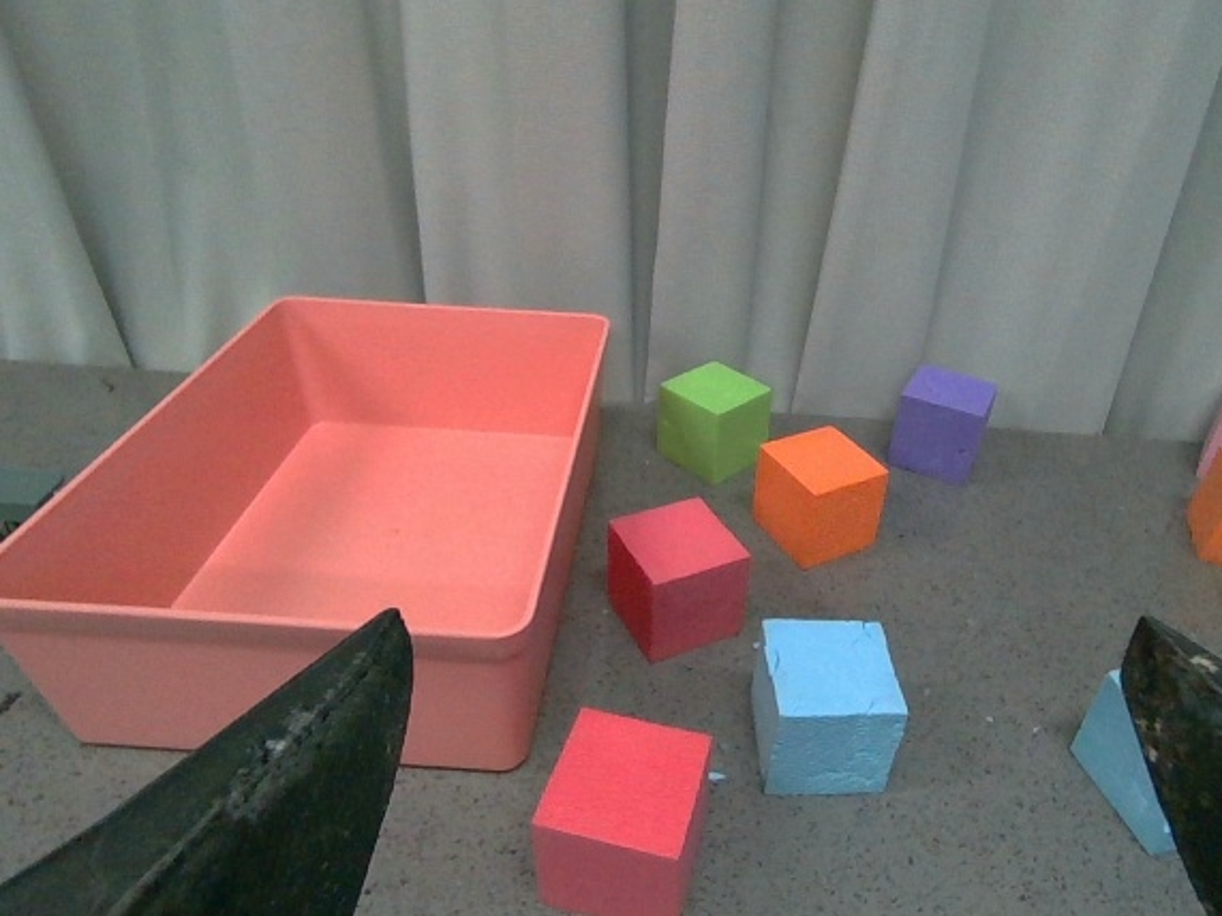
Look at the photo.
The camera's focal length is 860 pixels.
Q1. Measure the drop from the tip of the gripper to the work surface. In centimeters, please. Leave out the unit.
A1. 28.2

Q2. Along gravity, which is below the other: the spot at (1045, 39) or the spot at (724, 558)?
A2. spot at (724, 558)

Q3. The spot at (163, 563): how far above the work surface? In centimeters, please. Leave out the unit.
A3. 3.4

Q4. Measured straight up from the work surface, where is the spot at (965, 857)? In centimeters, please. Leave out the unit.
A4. 0.0

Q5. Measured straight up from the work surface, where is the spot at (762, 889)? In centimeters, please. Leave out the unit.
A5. 0.0

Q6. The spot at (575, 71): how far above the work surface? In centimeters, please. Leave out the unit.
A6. 25.9

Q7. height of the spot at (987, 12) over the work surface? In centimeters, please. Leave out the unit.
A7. 31.1

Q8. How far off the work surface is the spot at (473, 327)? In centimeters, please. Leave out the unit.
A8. 9.2

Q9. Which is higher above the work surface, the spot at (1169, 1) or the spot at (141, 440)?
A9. spot at (1169, 1)

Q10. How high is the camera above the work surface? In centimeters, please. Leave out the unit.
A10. 35.4

